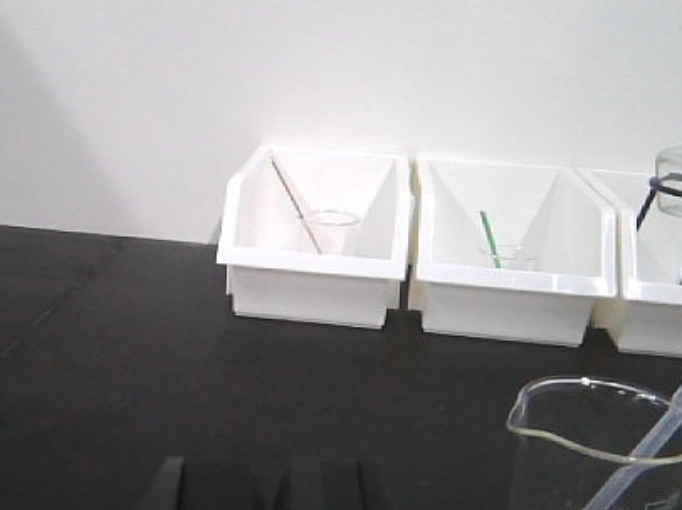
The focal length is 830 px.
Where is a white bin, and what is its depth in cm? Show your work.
Position in the image: (469, 292)
Endpoints: (419, 245), (614, 259)
Apparent size = √((614 - 419)² + (259 - 245)²) = 196 px
True size ≈ 15.1 cm
Distance from the camera = focal length × true size / apparent size = 830 × 15.1 / 196 = 63.9 cm
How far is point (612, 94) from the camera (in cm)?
82.0
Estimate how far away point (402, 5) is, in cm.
80.7
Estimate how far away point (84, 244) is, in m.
0.880
